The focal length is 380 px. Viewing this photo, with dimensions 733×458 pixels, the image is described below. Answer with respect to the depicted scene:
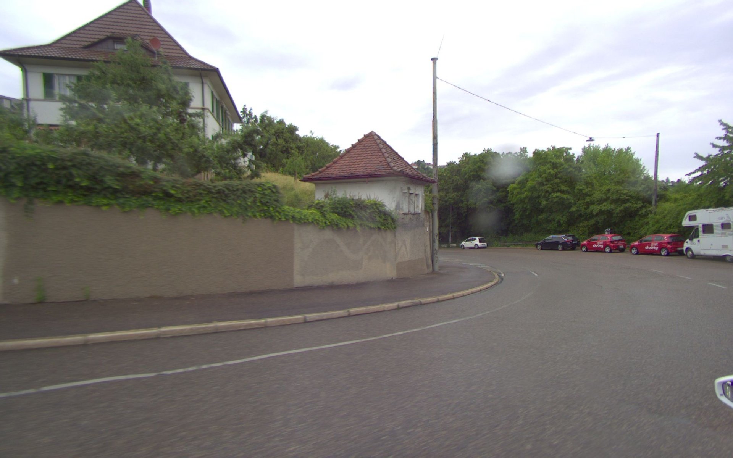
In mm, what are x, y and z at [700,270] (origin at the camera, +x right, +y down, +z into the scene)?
(14553, 1632, 16501)

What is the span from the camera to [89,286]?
7.08 m

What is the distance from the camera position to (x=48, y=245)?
671 centimetres

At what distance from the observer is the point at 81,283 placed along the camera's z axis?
698 cm

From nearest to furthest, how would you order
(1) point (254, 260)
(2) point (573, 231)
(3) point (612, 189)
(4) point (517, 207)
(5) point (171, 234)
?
(5) point (171, 234), (1) point (254, 260), (3) point (612, 189), (2) point (573, 231), (4) point (517, 207)

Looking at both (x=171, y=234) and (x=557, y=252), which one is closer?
(x=171, y=234)

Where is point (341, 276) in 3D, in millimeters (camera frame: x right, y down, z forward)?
(-868, 1311, 11568)

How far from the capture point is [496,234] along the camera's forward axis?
51.0 meters

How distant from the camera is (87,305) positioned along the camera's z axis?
22.0 feet

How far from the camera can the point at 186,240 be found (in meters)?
8.12

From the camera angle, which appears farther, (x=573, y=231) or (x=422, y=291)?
(x=573, y=231)

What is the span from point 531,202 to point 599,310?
40436 millimetres

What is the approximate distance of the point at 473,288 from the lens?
40.7ft

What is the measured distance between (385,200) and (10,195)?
10.2 m

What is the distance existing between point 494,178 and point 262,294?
48024 mm

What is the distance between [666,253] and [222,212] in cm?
2920

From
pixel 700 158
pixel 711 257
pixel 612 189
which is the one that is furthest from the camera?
pixel 612 189

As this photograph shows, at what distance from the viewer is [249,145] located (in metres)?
12.9

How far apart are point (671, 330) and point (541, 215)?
40.2m

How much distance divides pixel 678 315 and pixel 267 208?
30.9 ft

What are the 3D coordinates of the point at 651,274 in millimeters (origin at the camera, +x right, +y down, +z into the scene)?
(12236, 1762, 16298)

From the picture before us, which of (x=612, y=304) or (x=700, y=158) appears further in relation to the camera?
(x=700, y=158)

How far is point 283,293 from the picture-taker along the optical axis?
9.13 meters
